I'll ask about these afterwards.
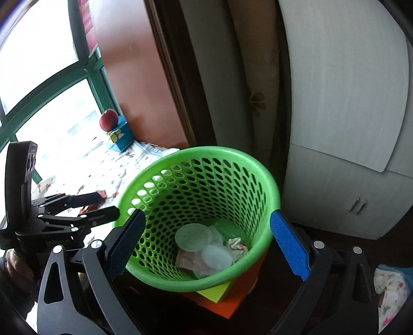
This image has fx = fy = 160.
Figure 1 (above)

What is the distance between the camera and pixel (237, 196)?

around 35.0 centimetres

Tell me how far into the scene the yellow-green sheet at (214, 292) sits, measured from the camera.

around 29.8 centimetres

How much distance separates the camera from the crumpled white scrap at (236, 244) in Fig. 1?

around 32.5 centimetres

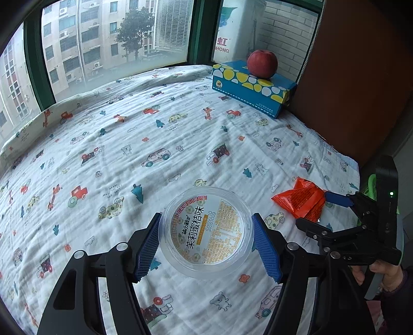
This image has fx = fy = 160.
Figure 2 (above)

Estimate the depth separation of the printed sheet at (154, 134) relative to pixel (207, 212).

around 17.9 centimetres

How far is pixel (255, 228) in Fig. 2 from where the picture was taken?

around 10.6 centimetres

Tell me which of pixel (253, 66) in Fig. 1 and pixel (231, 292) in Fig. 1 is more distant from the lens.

pixel (253, 66) in Fig. 1

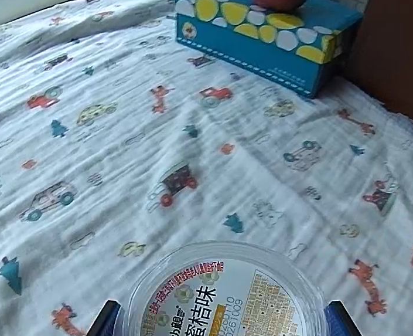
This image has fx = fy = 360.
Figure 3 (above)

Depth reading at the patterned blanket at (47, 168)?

around 30.9 centimetres

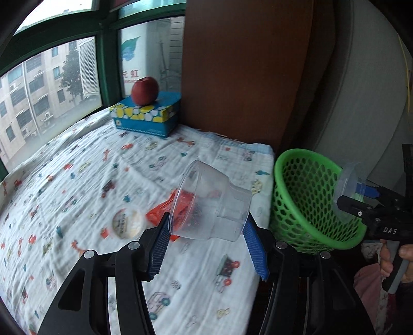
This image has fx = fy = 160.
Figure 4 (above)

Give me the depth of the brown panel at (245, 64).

around 29.2 centimetres

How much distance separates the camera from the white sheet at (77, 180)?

around 30.4 centimetres

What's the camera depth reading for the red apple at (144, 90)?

around 36.8 centimetres

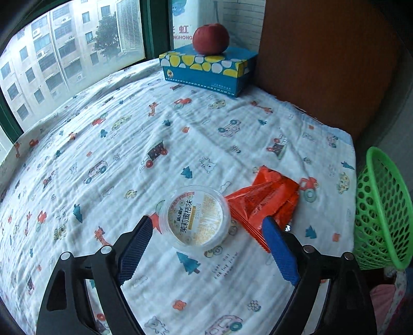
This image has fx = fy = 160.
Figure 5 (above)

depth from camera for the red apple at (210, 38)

around 24.1 centimetres

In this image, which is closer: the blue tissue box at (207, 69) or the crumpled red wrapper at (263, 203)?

the crumpled red wrapper

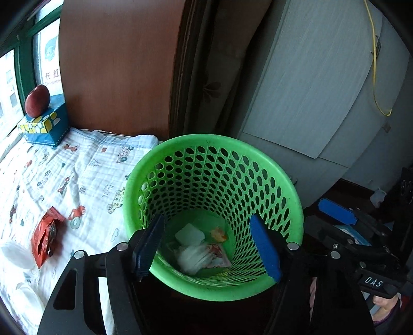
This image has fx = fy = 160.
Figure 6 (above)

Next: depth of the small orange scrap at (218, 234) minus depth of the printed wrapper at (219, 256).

around 5.7 centimetres

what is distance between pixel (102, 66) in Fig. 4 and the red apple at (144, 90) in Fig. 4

around 39.6 centimetres

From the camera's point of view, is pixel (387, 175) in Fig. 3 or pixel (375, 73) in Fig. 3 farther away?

pixel (375, 73) in Fig. 3

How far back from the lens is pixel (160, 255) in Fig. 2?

around 17.2 centimetres

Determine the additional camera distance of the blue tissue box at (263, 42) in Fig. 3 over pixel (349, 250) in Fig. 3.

around 14.3 centimetres

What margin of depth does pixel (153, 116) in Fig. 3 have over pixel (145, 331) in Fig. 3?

around 26.6 centimetres

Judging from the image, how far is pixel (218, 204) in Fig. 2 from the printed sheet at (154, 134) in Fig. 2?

around 23.3 centimetres

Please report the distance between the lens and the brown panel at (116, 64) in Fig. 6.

around 20.1 centimetres

